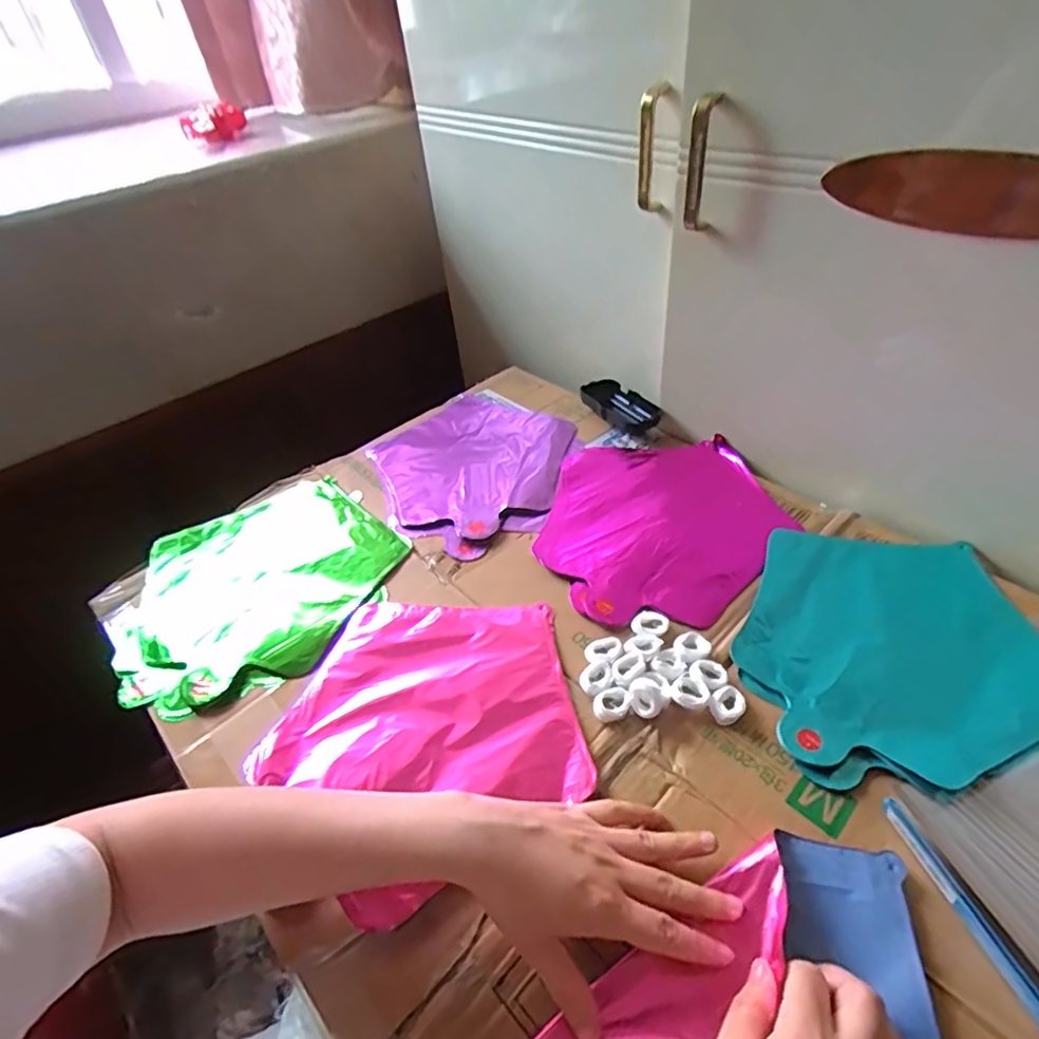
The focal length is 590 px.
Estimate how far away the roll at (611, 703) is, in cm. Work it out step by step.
Edges: (592, 705), (629, 705)
Physical size ~ 2.7 cm
Apparent size = 629 - 592 = 37 px
Distance = focal length * physical size / apparent size = 590 * 2.7 / 37 = 43.1 cm
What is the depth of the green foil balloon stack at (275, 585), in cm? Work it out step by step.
Edges: (110, 664), (409, 540)
Physical size ~ 30.6 cm
Apparent size = sqrt((409 - 110)**2 + (664 - 540)**2) = 324 px
Distance = focal length * physical size / apparent size = 590 * 30.6 / 324 = 55.7 cm
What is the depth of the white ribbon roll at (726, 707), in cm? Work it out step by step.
Edges: (712, 718), (742, 693)
Physical size ~ 2.7 cm
Apparent size = sqrt((742 - 712)**2 + (718 - 693)**2) = 39 px
Distance = focal length * physical size / apparent size = 590 * 2.7 / 39 = 40.8 cm
